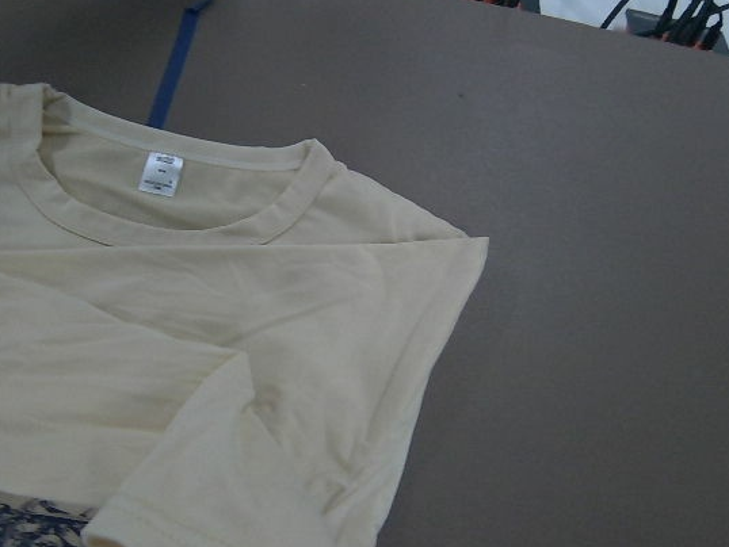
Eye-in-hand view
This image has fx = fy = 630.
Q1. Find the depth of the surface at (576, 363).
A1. Roughly 374 mm.

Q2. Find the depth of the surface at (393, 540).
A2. Roughly 330 mm.

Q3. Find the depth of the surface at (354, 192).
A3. Roughly 391 mm.

